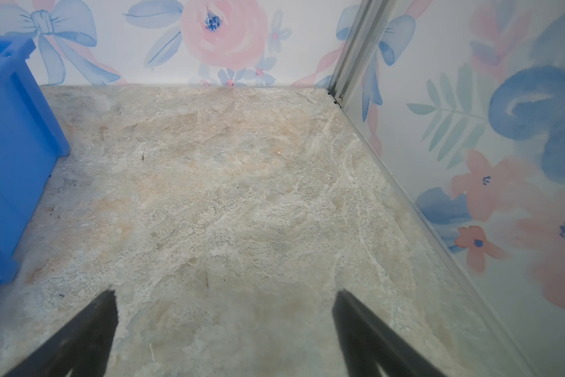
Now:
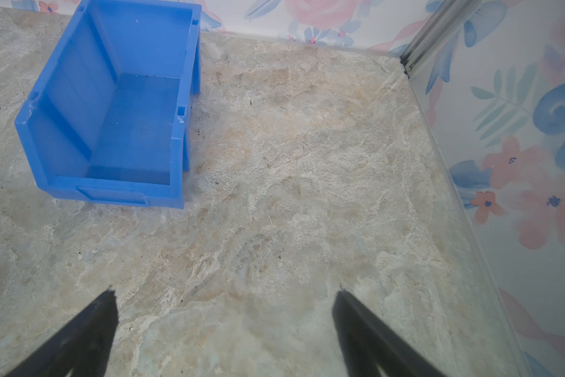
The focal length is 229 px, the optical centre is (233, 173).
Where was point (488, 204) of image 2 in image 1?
[478, 243]
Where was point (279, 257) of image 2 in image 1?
out of view
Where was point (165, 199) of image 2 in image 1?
out of view
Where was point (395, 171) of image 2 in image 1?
[347, 219]
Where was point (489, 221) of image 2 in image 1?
[489, 267]
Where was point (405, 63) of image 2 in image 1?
[334, 94]
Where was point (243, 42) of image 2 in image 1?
[143, 91]
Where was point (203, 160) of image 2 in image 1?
[46, 257]
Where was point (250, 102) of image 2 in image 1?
[143, 157]
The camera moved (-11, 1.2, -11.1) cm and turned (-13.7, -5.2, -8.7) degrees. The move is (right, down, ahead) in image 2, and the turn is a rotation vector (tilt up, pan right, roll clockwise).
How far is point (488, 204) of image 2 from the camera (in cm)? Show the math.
In image 1: (478, 243)
Lens distortion: small
Without the rotation = (478, 243) rotated by (13.7, 5.2, 8.7) degrees = (498, 229)
Parallax in y = 229 - 204 = 25 px
Pixels from centre = 229 - 173 = 56 px
Depth = (focal length * move down - pixels from centre * move ahead) / parallax = (229 * 1.2 - 56 * (-11.1)) / 25 = (274.8 - (-621.6)) / 25 = 896.4 / 25 = 35.9 cm
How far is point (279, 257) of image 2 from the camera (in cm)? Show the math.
In image 1: out of view, so can't triangulate
Depth: about 29.2 cm
